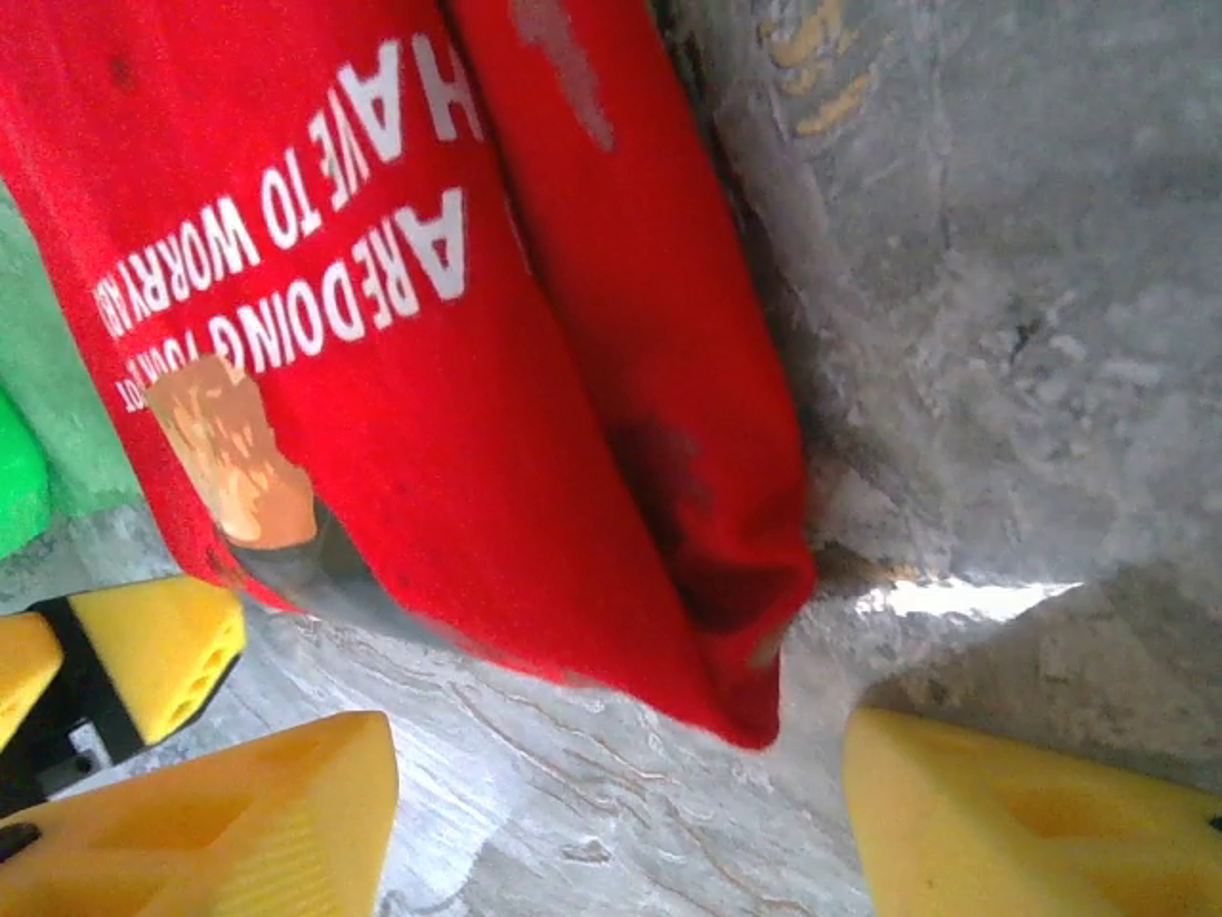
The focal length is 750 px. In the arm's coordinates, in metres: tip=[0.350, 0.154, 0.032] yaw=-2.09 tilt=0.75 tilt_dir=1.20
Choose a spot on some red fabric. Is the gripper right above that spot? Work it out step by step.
Red fabric: pixel (562, 472)
Going straight down, the gripper lands at: (712, 655)
Error right in the picture ≈ -0.002 m
Error up in the picture ≈ 0.042 m
Picture right, in the arm's axes = (cos(yaw), sin(yaw)) = (cos(-2.09), sin(-2.09)) = (-0.496, -0.868)
Picture up, in the arm's axes = (-sin(yaw), cos(yaw)) = (0.868, -0.496)
Move = error right · picture right + error up · picture up = -0.002 · (-0.496, -0.868) + 0.042 · (0.868, -0.496) = (0.037, -0.019) m
New position = tip + move = (0.350, 0.154) + (0.037, -0.019) = (0.387, 0.135) m
Distance to move = √(0.037² + (-0.019)²) = 0.042 m
Lined up (within 0.02 m)? 0.042 ≥ 0.02, so no
